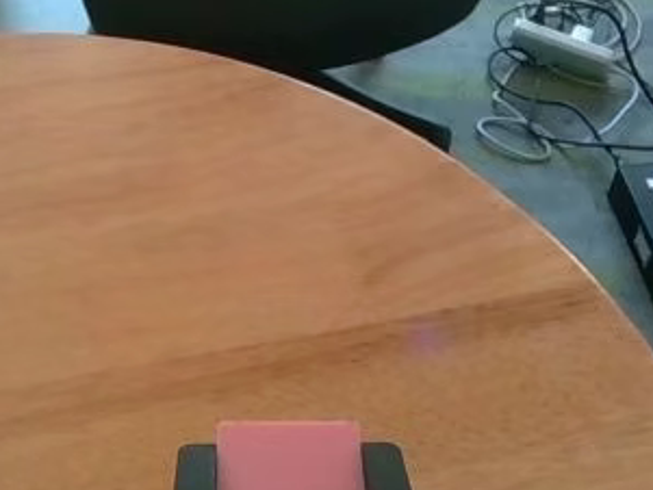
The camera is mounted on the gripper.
How far into the scene is the point at (228, 469), counting from the camera?
16.9 centimetres.
How far into the scene is the point at (285, 115), counting from the camera?
39.4 centimetres.
How far into the scene is the point at (484, 150), counting from the camera?
152.1 centimetres.
